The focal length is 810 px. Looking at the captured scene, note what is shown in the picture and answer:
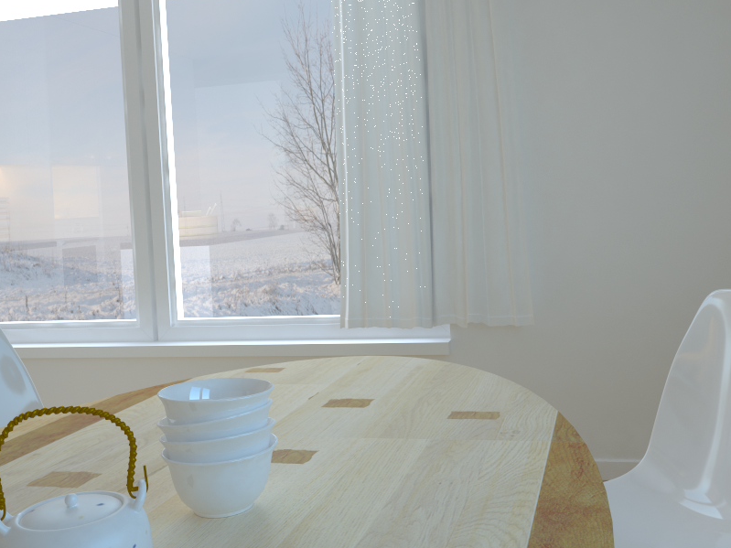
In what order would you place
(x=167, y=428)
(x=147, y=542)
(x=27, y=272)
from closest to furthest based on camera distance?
(x=147, y=542) < (x=167, y=428) < (x=27, y=272)

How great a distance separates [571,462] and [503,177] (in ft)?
6.63

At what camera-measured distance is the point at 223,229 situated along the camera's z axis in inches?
143

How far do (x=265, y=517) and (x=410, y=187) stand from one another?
218 cm

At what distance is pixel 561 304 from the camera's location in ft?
10.3

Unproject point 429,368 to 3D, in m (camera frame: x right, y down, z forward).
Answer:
(0.15, 0.22, 1.90)

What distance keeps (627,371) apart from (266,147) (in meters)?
1.76

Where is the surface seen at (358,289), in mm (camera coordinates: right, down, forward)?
(-28, 61, 3278)

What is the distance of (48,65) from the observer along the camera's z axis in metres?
3.80

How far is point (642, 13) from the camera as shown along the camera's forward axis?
293 centimetres

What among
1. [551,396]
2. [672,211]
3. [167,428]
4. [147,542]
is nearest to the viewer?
[147,542]

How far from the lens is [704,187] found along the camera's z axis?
2.94 m

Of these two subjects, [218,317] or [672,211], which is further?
[218,317]

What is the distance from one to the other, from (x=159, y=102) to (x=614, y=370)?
7.42ft

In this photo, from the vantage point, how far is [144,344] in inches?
145

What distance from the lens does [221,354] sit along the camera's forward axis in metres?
3.53

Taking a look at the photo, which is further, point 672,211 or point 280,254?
point 280,254

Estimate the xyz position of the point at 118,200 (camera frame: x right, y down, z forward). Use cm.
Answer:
(-113, -34, 376)

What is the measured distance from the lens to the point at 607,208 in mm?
3045

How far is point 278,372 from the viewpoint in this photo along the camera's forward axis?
6.44ft

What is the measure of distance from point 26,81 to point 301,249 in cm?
158

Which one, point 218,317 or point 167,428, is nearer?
point 167,428

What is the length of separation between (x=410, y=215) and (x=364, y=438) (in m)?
1.83
